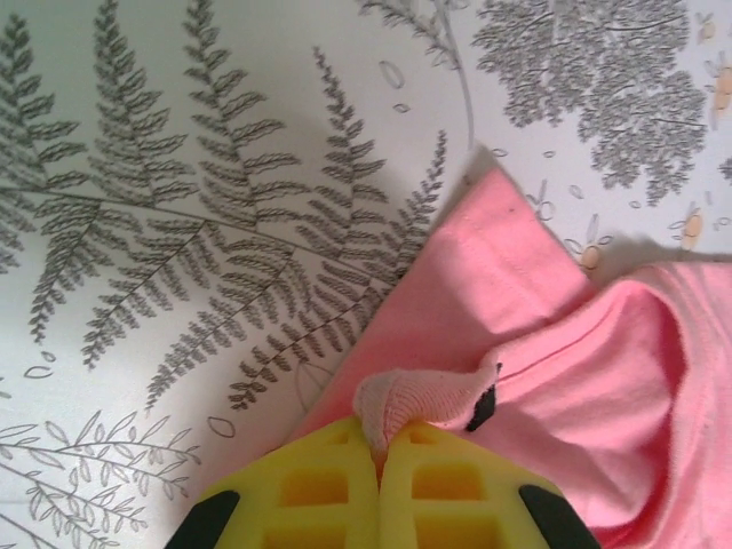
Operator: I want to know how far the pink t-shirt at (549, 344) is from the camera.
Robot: Around 16.0 centimeters.
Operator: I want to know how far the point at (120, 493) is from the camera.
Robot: Around 11.7 centimeters.
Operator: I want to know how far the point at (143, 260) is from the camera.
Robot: Around 10.8 centimeters.
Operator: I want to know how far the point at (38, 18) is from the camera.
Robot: Around 9.1 centimeters.
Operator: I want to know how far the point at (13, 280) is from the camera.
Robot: Around 9.8 centimeters.
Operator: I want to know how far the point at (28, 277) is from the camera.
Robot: Around 9.9 centimeters.
